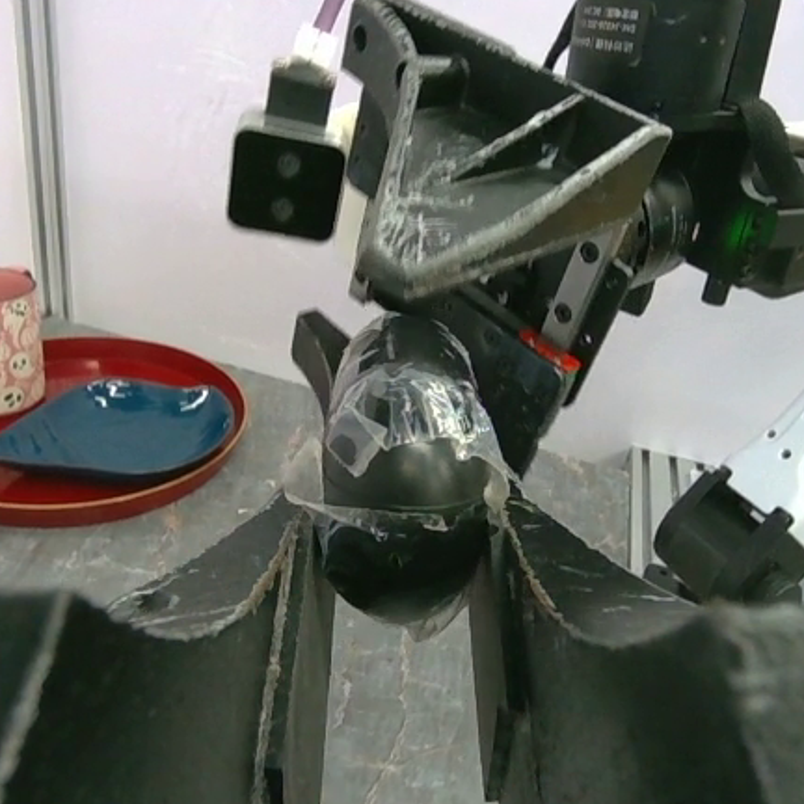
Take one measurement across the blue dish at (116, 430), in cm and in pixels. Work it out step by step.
Real span ≈ 18.7 cm
Edges: (4, 430), (231, 430)
Span in pixels = 231 - 4 = 227 px
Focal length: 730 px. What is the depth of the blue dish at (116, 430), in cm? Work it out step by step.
Depth = focal length · real span / span in pixels = 730 · 18.7 / 227 = 60.1 cm
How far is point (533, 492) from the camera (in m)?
0.700
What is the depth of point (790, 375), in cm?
72.9
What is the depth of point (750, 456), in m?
0.460
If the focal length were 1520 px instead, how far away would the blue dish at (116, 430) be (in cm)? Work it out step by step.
Depth = focal length · real span / span in pixels = 1520 · 18.7 / 227 = 125.2 cm
